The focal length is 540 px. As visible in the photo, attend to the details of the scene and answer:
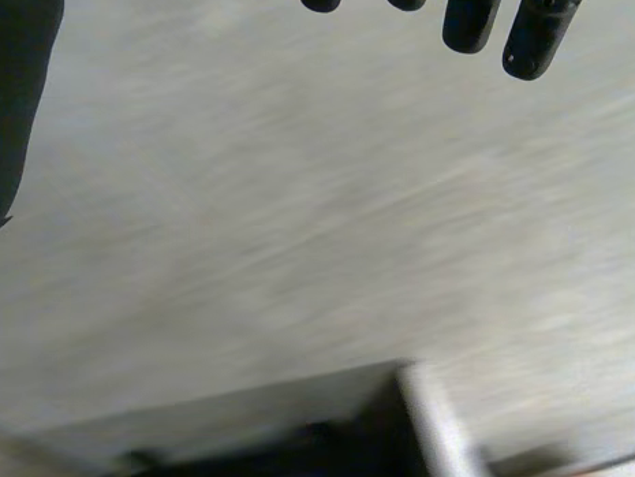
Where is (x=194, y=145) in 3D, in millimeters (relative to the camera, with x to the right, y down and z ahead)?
(-150, -114, 649)

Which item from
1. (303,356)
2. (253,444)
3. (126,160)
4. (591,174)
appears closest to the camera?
(126,160)

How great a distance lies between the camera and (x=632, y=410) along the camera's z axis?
4.970ft

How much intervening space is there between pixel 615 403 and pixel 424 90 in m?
1.198

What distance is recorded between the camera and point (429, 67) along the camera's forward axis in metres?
0.623

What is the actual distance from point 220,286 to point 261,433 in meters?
0.525

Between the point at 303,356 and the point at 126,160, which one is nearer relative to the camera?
the point at 126,160

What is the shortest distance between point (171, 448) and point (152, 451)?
0.042m

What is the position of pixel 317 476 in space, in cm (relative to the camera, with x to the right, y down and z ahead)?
(-0.1, 55.4, 129.8)

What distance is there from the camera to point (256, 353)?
99.9 cm

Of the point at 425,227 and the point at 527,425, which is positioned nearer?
the point at 425,227

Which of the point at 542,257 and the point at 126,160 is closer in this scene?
the point at 126,160

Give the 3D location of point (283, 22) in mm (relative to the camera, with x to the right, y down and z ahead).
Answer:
(-36, -229, 555)

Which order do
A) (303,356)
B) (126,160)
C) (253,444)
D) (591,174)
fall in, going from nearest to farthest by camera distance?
1. (126,160)
2. (591,174)
3. (303,356)
4. (253,444)

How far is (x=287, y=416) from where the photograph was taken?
1188 mm

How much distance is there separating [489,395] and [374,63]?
0.934m

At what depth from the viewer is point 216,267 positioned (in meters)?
0.813

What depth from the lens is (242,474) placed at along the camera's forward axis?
130.1 cm

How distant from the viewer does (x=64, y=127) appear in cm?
59.9

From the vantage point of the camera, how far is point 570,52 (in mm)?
638

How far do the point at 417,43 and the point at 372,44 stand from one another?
0.172ft

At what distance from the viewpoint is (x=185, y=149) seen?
0.651m
